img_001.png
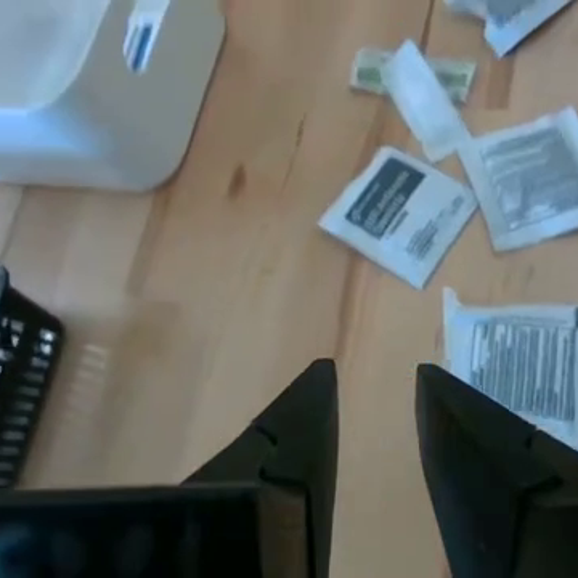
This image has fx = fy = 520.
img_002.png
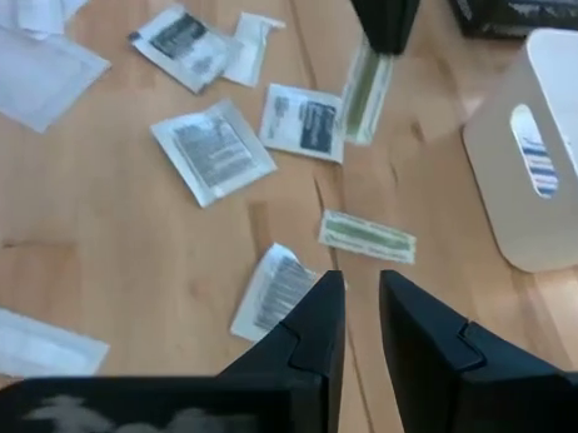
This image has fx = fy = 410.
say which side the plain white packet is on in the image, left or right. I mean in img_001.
Right
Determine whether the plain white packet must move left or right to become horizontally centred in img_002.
Right
